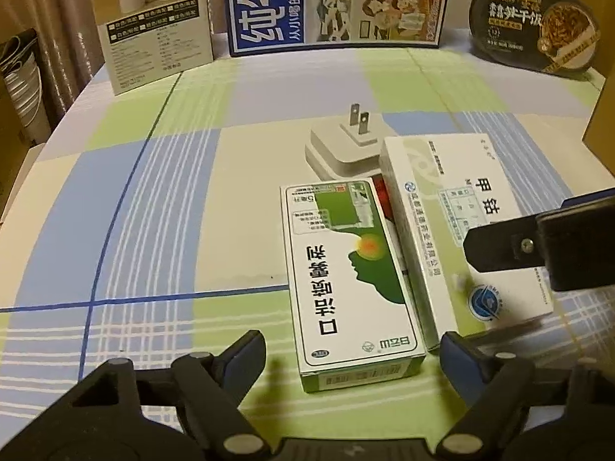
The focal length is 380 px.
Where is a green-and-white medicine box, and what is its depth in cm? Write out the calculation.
Position in the image: (354, 278)
Edge pixels: (290, 290), (405, 276)
Size in the image = √((405 - 290)² + (290 - 276)²) = 116 px
Real size ≈ 5.5 cm
Distance from the camera = focal length · real size / size in the image = 380 · 5.5 / 116 = 18.0 cm
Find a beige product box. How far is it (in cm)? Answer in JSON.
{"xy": [154, 12], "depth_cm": 30.6}
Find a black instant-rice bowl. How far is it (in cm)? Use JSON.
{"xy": [537, 28], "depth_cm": 40.3}
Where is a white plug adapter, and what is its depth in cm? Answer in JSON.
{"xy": [345, 147], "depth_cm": 24.5}
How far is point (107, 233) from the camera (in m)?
0.22
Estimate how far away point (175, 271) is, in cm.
20.9
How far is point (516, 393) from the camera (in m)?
0.08
